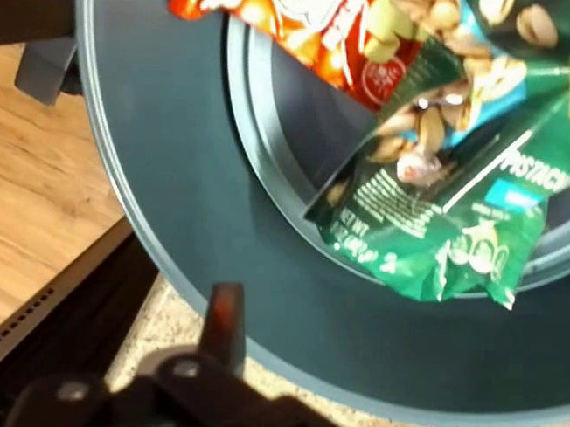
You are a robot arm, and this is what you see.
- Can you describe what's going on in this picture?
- A robot's wrist or hand-held camera looks down at a round, dark blue-grey container holding snack packets, including a green one labelled as pistachios and a red-orange one. The container rests on a speckled surface, with a wood-look surface off to the left. Dark parts of what is probably the gripper show at the bottom left.
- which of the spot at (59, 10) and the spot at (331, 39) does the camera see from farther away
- The spot at (59, 10)
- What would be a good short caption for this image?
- Snack packets in a round container
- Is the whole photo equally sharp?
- No, the dark gripper parts at the bottom left look blurry, while the print on the packets is clearer.
